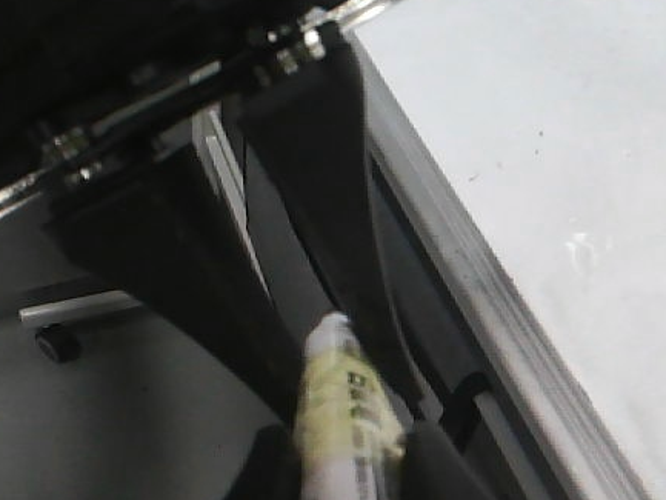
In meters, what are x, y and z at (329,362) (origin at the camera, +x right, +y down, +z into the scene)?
(-0.001, 0.019, 0.128)

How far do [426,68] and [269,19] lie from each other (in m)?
0.23

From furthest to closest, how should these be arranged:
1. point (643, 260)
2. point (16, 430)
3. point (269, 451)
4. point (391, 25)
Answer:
point (16, 430) → point (391, 25) → point (643, 260) → point (269, 451)

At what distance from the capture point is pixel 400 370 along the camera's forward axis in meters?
0.15

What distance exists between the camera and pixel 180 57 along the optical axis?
127mm

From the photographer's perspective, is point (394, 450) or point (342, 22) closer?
point (394, 450)

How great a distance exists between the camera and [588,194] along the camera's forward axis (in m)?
0.28

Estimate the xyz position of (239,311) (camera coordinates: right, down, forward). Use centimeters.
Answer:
(-1.7, 1.1, 13.9)

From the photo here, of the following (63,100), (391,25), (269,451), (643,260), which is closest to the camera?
(269,451)

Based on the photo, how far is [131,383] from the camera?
1.25 metres

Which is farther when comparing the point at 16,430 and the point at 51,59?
the point at 16,430

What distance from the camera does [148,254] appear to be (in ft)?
0.43

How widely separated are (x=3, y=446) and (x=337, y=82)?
1.21 meters

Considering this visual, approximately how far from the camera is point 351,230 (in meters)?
0.14

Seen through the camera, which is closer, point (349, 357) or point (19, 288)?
point (349, 357)

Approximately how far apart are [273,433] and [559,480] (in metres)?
0.18

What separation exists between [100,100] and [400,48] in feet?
0.83

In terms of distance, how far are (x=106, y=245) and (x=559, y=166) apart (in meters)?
0.20

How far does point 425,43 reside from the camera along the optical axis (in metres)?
0.35

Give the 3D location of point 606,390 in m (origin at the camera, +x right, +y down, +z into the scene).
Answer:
(0.092, 0.047, 0.251)

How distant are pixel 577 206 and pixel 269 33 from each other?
187 millimetres

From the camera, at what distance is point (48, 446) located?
46.31 inches

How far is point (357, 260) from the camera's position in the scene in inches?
5.49
